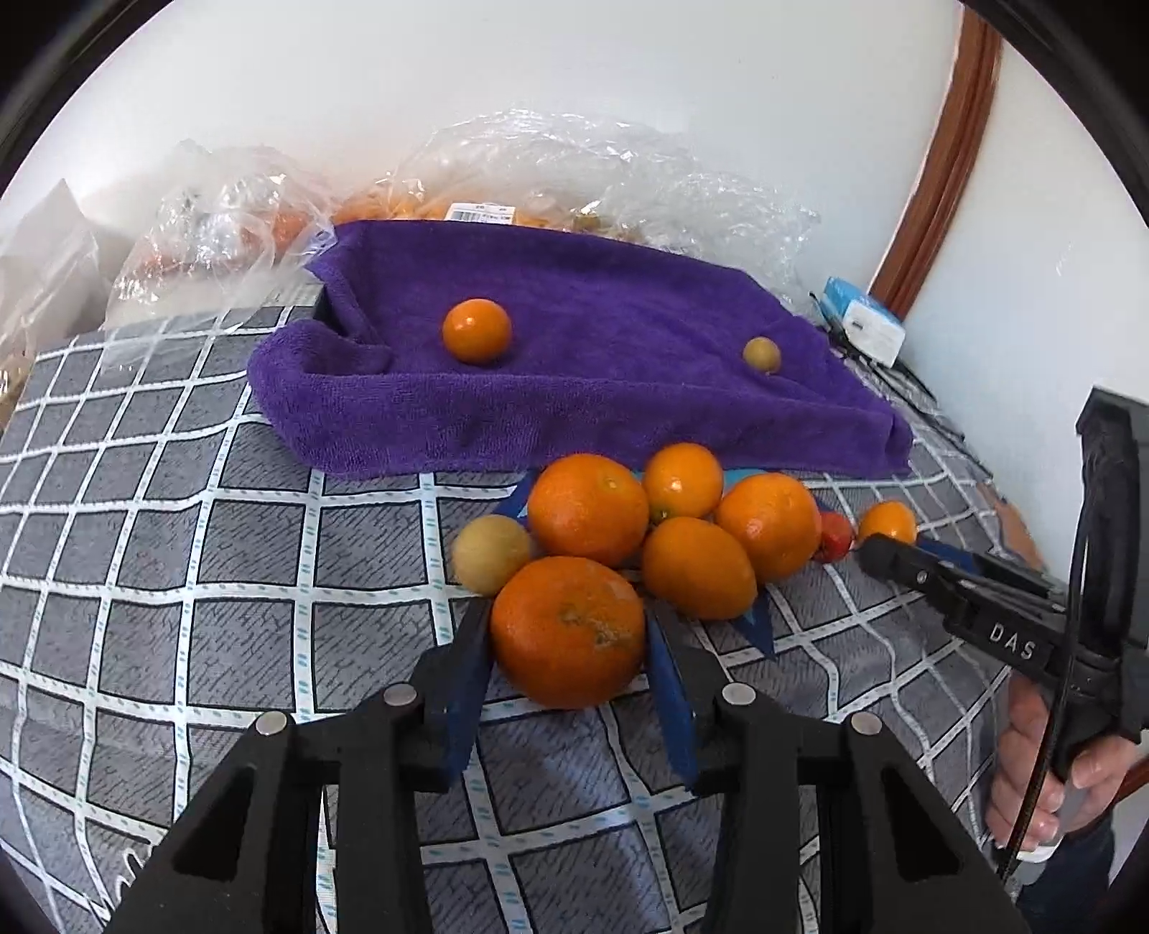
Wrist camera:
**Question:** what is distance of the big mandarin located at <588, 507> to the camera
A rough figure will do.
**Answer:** 13 cm

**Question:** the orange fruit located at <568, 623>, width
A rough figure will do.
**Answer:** 4 cm

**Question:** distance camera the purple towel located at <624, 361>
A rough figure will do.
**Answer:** 23 cm

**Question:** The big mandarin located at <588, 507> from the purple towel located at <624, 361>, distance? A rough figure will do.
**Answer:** 13 cm

